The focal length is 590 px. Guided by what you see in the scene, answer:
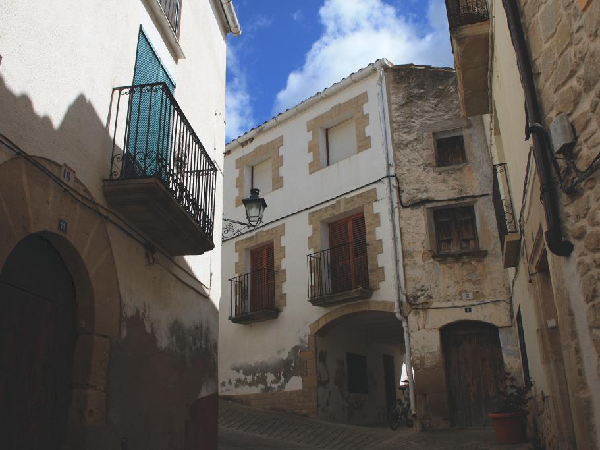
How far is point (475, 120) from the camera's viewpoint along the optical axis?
13.0 meters

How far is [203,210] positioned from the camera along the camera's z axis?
21.6ft

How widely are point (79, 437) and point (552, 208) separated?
13.1 feet

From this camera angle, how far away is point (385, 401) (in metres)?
15.4

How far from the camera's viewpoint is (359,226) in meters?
13.4

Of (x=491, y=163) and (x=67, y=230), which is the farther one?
(x=491, y=163)

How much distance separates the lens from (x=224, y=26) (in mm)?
9482

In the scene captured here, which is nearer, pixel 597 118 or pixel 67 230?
pixel 597 118

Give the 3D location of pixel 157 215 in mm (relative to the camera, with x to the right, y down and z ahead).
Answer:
(-1331, -92, 5468)

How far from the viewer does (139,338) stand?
5587 mm

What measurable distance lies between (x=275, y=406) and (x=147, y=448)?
8.27 meters

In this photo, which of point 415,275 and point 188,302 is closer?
point 188,302

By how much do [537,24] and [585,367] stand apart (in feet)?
8.81

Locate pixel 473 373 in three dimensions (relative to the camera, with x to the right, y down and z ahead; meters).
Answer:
(3.43, 2.94, 11.57)

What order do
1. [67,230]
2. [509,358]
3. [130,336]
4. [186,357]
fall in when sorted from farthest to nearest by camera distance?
[509,358], [186,357], [130,336], [67,230]

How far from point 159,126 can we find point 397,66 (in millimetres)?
9459

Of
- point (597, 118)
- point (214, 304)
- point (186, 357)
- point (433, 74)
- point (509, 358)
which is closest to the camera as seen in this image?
point (597, 118)

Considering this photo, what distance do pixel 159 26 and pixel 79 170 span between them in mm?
2709

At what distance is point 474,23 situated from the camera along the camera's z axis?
714 cm

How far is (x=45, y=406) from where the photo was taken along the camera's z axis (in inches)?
171

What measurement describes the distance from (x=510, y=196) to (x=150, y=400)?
5.40m

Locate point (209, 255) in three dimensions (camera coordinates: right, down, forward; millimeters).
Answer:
(-1226, 421, 7967)

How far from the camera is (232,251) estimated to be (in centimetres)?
1595
